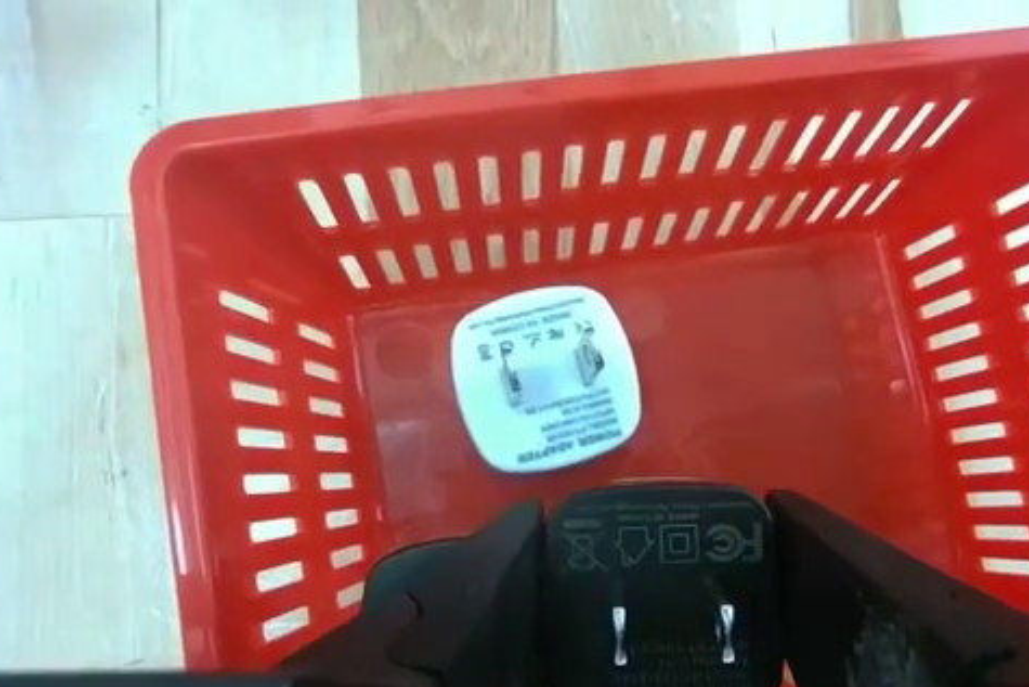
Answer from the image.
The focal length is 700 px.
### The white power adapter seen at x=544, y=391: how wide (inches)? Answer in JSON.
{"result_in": 1.2}

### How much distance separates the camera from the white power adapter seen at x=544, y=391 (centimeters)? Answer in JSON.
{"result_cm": 11.6}

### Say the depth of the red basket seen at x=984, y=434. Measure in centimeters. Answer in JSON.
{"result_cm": 14.7}

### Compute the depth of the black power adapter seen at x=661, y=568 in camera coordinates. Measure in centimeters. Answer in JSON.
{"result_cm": 9.2}

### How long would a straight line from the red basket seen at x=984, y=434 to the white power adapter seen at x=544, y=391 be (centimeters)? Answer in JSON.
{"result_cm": 9.6}

